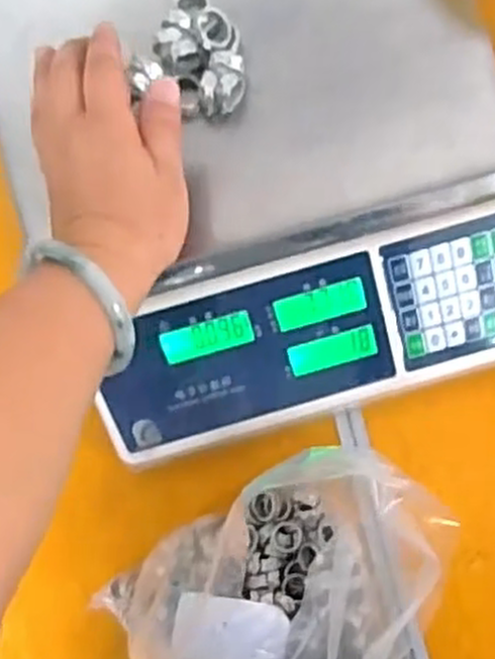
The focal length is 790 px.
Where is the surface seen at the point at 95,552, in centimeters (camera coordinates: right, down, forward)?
(-10.8, 16.0, 56.2)

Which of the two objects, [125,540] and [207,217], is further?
[125,540]

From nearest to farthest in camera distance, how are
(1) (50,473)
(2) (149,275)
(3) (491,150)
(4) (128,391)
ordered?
1. (1) (50,473)
2. (2) (149,275)
3. (3) (491,150)
4. (4) (128,391)

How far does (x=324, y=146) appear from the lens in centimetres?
48.2

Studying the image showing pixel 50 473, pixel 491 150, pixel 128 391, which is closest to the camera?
pixel 50 473

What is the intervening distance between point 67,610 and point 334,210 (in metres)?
0.330

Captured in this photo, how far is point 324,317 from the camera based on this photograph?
0.508 m

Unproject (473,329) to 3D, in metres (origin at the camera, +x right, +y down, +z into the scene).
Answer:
(0.147, 0.000, 0.510)

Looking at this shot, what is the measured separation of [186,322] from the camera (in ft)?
1.661

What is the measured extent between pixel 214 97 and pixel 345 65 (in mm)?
78

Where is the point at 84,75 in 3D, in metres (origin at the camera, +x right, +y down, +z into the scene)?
(-0.078, -0.122, 0.441)

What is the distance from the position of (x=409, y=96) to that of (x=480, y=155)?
5.3 cm

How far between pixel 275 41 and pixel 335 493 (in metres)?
0.275

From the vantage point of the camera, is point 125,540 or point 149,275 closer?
point 149,275

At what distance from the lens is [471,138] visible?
1.545ft

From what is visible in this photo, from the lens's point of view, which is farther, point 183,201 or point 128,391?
point 128,391

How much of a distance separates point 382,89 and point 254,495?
0.855ft

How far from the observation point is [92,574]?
56.1cm

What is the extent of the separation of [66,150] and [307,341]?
0.581ft

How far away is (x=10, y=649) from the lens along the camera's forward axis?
535 mm

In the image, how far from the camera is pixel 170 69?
1.606 feet

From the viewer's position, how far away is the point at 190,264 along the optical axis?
1.615ft

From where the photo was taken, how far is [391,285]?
50.0 cm
